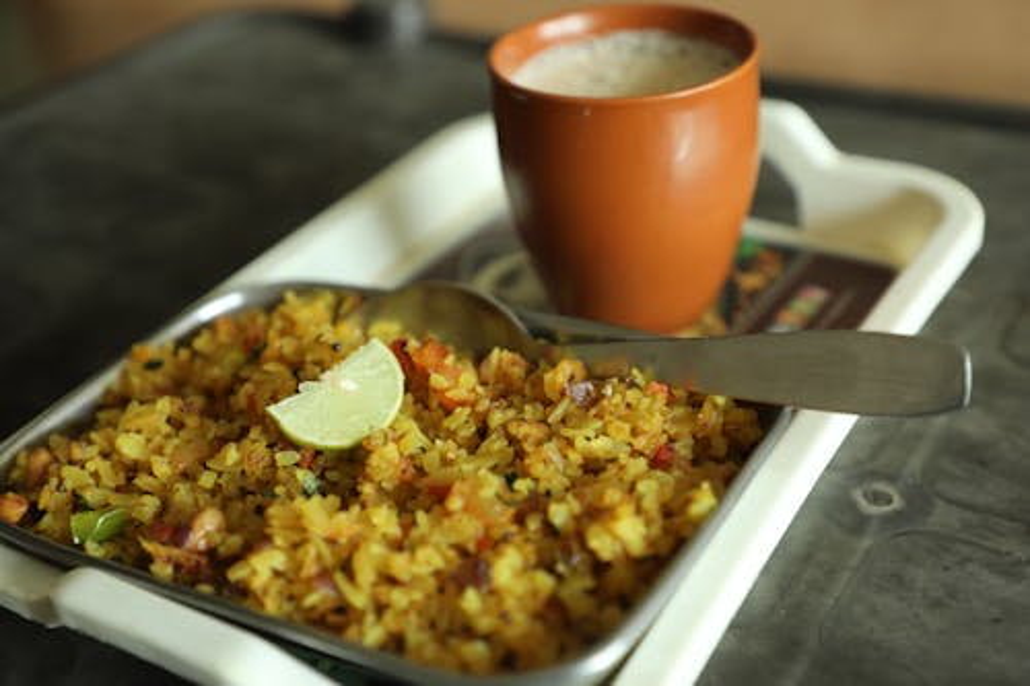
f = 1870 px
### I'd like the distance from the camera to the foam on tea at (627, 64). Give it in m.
0.534 m

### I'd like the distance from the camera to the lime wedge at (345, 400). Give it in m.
0.466 m

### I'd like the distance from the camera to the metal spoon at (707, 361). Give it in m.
0.463 m

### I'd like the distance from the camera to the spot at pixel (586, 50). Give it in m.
0.545 m

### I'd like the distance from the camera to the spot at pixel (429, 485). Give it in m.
0.441 m

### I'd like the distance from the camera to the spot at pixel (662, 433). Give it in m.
0.455 m

